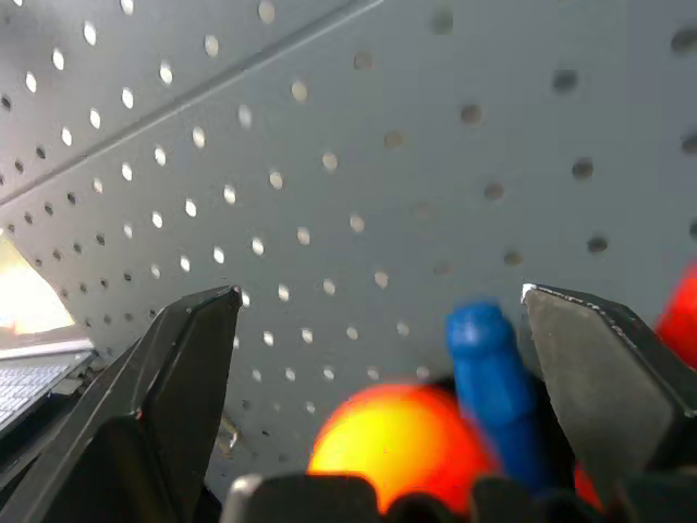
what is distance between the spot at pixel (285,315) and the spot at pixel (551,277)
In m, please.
That's roughly 0.114 m.

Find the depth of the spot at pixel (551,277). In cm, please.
It's 14.1 cm away.

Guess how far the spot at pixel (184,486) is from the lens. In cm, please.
Its depth is about 6.9 cm.

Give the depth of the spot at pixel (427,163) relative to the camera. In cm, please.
I'd say 13.8 cm.

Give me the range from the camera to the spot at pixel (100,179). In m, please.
The depth is 0.199 m.

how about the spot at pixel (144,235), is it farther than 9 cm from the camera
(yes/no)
Yes

